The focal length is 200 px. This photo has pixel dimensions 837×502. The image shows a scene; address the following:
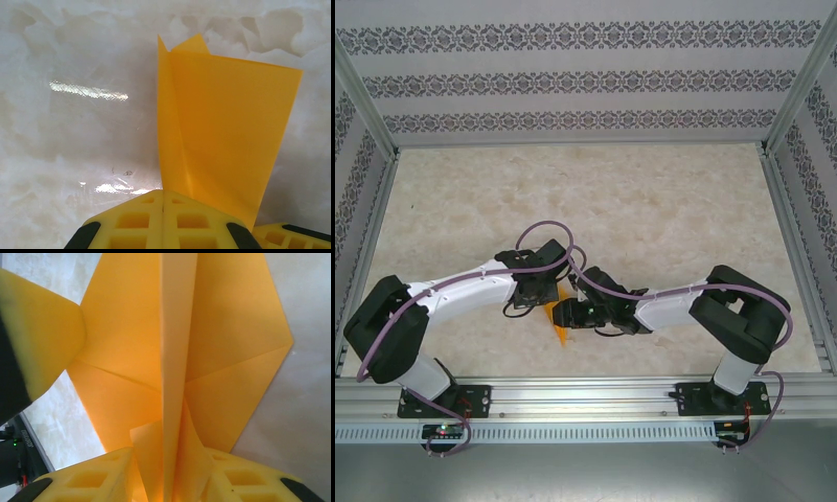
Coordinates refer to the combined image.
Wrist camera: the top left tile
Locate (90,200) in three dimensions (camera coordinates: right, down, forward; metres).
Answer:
(-0.048, 0.050, 0.136)

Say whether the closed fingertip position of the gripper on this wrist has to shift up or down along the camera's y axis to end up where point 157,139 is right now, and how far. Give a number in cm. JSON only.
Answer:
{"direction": "up", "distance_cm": 2.6}

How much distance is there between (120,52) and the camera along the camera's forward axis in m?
0.123

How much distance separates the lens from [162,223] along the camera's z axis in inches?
2.47

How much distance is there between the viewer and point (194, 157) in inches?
5.30

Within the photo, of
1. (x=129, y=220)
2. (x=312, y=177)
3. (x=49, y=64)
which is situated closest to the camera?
(x=129, y=220)

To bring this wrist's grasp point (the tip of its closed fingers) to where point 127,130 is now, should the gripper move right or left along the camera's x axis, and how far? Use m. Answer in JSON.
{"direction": "left", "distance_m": 0.023}

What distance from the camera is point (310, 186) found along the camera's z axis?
14.3 centimetres

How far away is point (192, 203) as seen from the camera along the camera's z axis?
0.252 feet

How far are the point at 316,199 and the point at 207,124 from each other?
0.328 ft

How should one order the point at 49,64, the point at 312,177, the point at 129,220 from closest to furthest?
1. the point at 129,220
2. the point at 49,64
3. the point at 312,177

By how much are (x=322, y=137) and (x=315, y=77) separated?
4.1 centimetres

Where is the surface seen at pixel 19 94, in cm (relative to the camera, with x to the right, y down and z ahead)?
(-8.8, -2.0, 12.3)

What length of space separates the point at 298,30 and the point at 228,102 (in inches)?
2.50

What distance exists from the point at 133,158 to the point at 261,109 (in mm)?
87

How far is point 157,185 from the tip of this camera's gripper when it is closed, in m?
0.044

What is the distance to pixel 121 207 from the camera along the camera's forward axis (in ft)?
0.241

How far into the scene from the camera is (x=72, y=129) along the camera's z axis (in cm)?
12.8

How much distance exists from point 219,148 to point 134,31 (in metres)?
0.089

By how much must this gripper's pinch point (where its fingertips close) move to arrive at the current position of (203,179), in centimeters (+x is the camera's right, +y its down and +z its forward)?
(2.7, 0.2, 4.4)

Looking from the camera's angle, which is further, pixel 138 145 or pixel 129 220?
pixel 138 145

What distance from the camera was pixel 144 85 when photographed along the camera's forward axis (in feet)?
0.415

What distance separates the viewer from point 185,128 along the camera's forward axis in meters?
0.131

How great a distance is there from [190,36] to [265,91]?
57 mm

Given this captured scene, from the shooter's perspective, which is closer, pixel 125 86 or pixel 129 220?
pixel 129 220

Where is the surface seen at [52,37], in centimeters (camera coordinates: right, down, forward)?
(-6.5, -5.2, 11.9)
